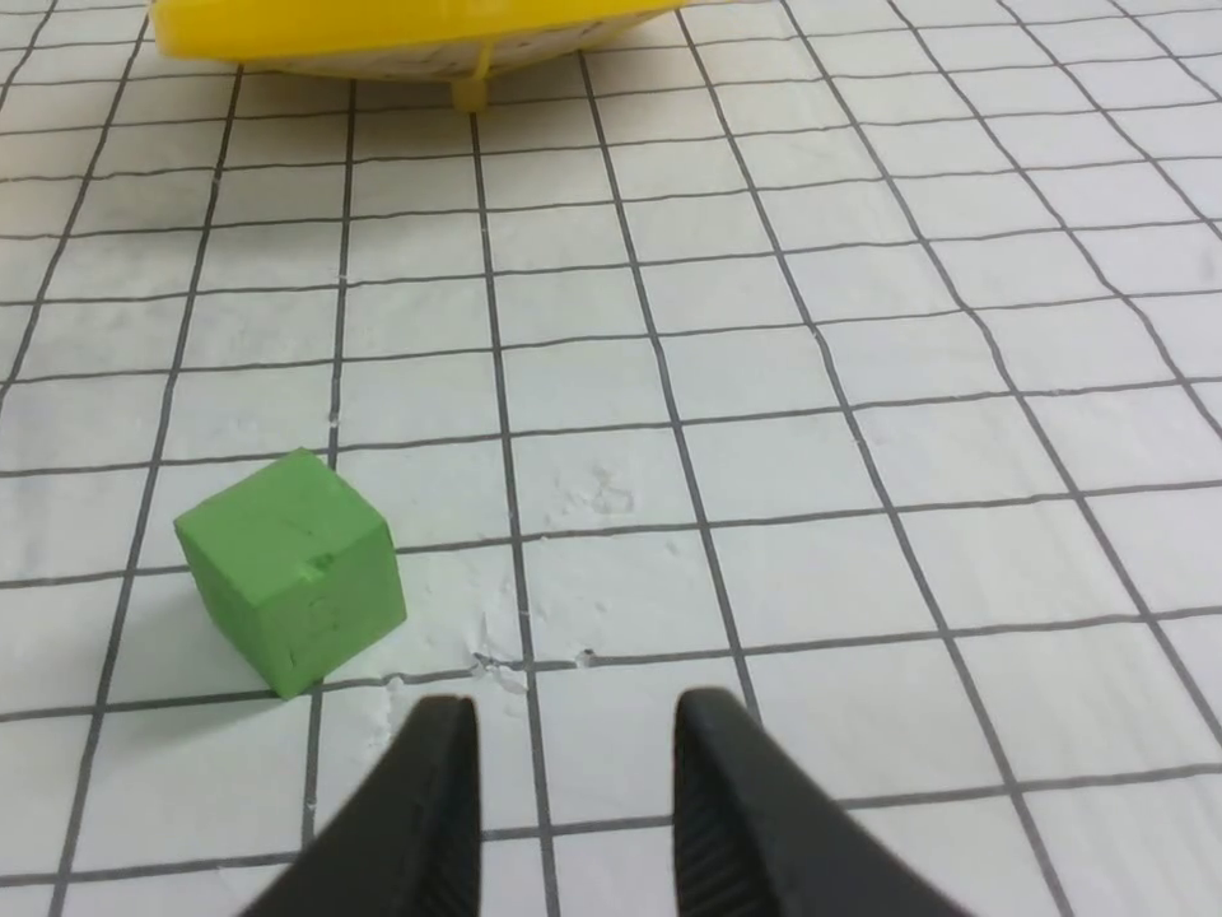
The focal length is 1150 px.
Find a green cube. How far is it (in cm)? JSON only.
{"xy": [290, 590], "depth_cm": 21.5}
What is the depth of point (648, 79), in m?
0.44
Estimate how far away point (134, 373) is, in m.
0.32
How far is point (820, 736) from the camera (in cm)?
22.9
